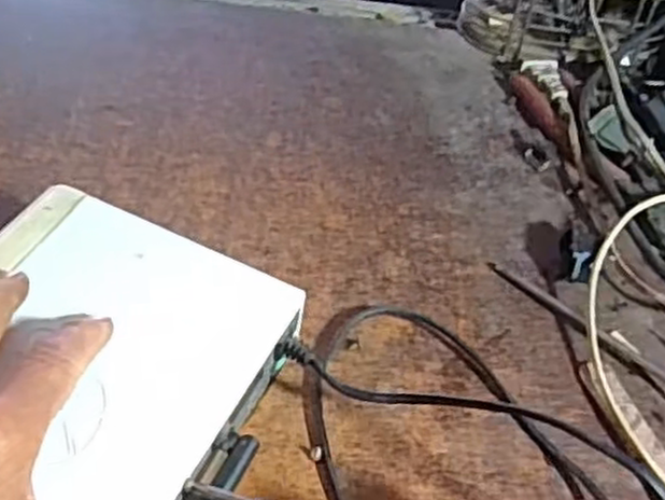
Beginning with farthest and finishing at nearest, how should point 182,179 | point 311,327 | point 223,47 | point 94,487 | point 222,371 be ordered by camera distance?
point 223,47, point 182,179, point 311,327, point 222,371, point 94,487

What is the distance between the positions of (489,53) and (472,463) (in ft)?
1.174

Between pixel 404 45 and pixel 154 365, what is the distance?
36.6cm

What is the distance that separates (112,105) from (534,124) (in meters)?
0.285

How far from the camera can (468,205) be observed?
0.509m

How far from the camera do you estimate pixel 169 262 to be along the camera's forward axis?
388 mm

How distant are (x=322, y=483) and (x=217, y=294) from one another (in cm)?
9.9

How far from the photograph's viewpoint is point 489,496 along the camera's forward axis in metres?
0.372

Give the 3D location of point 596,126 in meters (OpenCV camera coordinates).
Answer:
(0.177, -0.082, 0.556)

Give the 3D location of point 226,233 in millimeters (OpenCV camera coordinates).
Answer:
(-61, -9, 461)

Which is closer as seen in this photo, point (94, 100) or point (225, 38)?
point (94, 100)

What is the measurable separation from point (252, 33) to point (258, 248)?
21.4 centimetres

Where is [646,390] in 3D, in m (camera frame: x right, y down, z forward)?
(0.163, 0.073, 0.427)

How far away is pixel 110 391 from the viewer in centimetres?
33.7

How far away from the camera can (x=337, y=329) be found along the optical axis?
423 millimetres

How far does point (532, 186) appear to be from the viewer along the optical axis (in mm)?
530

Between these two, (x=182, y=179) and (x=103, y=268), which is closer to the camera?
(x=103, y=268)

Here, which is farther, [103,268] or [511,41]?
[511,41]

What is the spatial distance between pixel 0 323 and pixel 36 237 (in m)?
0.072

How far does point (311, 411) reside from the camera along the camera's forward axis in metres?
0.386

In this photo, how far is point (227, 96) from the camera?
54.8cm

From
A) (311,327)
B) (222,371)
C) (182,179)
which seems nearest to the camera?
(222,371)

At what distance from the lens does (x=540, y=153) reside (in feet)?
1.787
